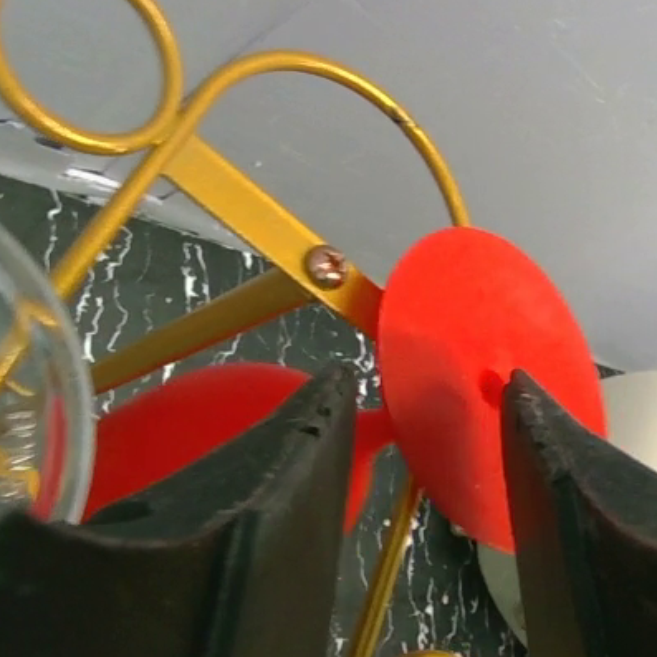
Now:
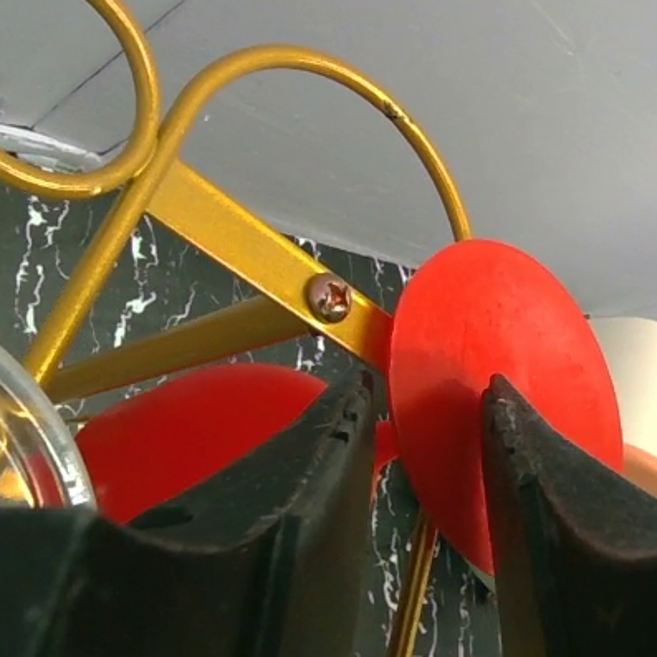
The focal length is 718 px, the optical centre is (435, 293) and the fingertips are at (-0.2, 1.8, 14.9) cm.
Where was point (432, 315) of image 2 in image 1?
[424, 293]
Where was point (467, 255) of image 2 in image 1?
[463, 242]
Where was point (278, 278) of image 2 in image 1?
[280, 245]
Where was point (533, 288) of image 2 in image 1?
[515, 274]
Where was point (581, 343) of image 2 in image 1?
[560, 324]
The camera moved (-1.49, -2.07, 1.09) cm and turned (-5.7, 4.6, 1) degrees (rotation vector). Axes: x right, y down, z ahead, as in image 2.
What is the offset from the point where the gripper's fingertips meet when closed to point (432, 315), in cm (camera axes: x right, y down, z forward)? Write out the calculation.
Match in image 1: (424, 293)
Lens distortion: small
Corrected for the turn = (424, 293) rotated by (5.7, -4.6, -1) degrees = (365, 222)
Disparity in y = 222 - 315 = -93 px
Pixels from centre = 222 - 293 = -71 px
Depth = (focal length × move down - pixels from centre × move ahead) / disparity = (718 × (-2.07) - (-71) × 1.09) / (-93) = (-1486.26 - (-77.39)) / (-93) = -1408.87 / (-93) = 15.1 cm
Right of the camera = (x - centre x) × depth / focal length = (432 - 435) × 15.1 / 718 = -0.1 cm
Down from the camera = (y - centre y) × depth / focal length = (315 - 293) × 15.1 / 718 = 0.5 cm
Offset = (right, down, depth) - fingertips = (-0.1, 0.5, 15.1) - (-0.2, 1.8, 14.9) = (0.1, -1.3, 0.2) cm
Between the fingers? maybe
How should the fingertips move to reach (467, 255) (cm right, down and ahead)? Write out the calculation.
Match in image 1: (463, 242)
Lens distortion: small
Corrected for the turn = (463, 242) rotated by (5.7, -4.6, -1) degrees = (404, 169)
Disparity in y = 169 - 255 = -86 px
Pixels from centre = 169 - 293 = -124 px
Depth = (focal length × move down - pixels from centre × move ahead) / disparity = (718 × (-2.07) - (-124) × 1.09) / (-86) = (-1486.26 - (-135.16)) / (-86) = -1351.1 / (-86) = 15.7 cm
Right of the camera = (x - centre x) × depth / focal length = (467 - 435) × 15.7 / 718 = 0.7 cm
Down from the camera = (y - centre y) × depth / focal length = (255 - 293) × 15.7 / 718 = -0.8 cm
Offset = (right, down, depth) - fingertips = (0.7, -0.8, 15.7) - (-0.2, 1.8, 14.9) = (0.9, -2.6, 0.8) cm
Between the fingers? no
